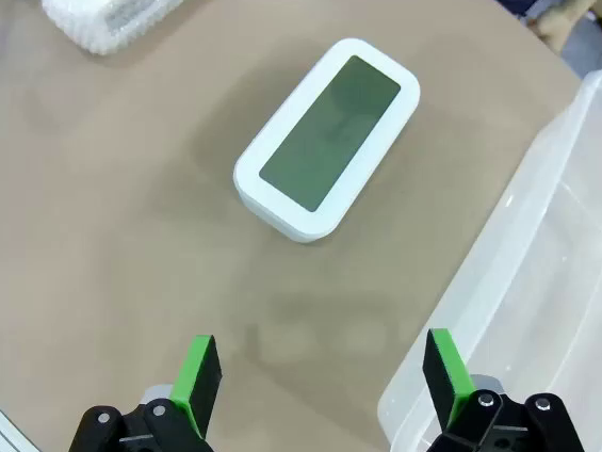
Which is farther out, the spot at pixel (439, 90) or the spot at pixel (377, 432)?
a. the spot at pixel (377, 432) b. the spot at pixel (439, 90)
b
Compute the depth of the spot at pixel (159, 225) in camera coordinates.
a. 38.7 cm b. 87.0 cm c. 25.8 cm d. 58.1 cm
c
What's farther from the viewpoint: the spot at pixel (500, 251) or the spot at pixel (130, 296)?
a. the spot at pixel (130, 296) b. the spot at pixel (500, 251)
a
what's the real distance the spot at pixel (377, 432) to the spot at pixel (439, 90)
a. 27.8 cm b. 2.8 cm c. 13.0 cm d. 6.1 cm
a
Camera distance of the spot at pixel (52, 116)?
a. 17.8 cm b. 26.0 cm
b
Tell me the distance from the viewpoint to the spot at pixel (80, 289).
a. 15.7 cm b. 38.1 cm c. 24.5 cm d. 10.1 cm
c
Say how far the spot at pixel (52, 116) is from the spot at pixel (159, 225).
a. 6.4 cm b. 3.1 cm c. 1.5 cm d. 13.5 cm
d
